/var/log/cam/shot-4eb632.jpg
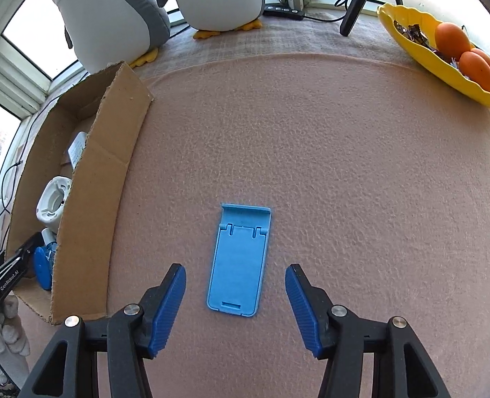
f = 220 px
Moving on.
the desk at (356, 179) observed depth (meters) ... 0.152
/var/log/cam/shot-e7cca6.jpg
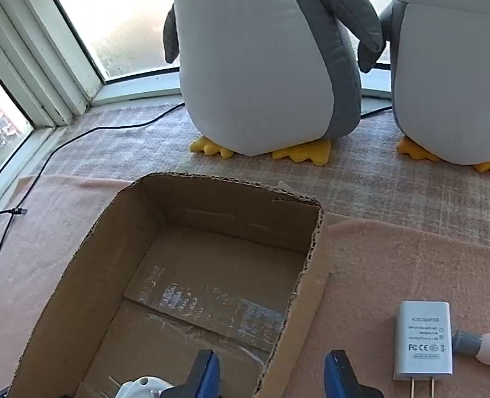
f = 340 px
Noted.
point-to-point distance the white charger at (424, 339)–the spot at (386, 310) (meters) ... 0.041
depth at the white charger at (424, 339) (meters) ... 0.164
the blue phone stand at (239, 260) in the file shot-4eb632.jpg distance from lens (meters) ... 0.146
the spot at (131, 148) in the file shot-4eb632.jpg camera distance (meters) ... 0.194
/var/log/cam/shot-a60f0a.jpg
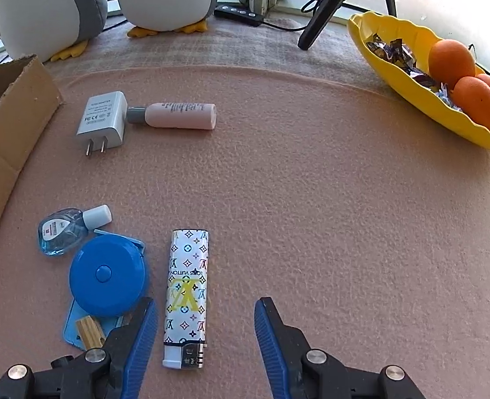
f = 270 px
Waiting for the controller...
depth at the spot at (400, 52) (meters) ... 0.237
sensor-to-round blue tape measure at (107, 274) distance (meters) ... 0.134
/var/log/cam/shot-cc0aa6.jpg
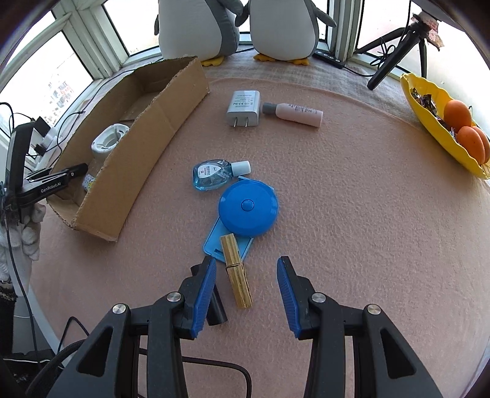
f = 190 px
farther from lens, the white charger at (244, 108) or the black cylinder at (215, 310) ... white charger
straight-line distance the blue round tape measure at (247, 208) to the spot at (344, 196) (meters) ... 0.094
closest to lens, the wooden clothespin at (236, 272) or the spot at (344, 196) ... wooden clothespin at (236, 272)
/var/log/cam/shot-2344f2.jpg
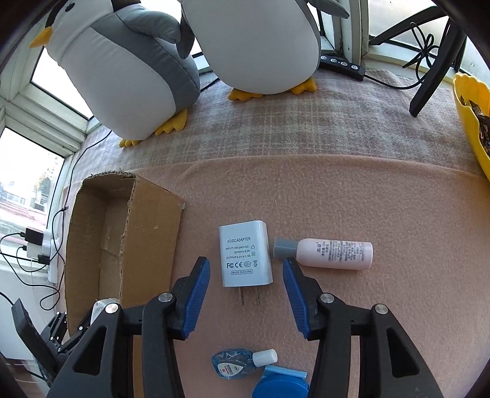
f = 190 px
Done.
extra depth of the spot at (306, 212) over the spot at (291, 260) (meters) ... 0.040
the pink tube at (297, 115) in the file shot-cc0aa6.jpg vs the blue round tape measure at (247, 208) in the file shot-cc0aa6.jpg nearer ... blue round tape measure
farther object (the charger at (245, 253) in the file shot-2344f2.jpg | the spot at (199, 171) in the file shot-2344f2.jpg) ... spot at (199, 171) in the file shot-2344f2.jpg
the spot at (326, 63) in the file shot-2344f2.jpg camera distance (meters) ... 0.165
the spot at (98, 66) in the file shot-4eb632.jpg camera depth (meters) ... 0.249
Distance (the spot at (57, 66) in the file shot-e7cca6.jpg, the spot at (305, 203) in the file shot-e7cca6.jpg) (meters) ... 0.527
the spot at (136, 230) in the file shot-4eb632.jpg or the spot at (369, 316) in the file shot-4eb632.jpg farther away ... spot at (136, 230) in the file shot-4eb632.jpg
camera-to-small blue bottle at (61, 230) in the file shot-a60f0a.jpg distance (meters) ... 0.147
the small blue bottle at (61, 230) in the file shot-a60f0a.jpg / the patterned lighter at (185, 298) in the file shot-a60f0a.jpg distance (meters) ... 0.094
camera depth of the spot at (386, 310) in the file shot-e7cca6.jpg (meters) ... 0.204
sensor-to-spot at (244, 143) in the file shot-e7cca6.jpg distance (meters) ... 0.324
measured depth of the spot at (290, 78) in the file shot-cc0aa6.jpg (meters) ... 0.241
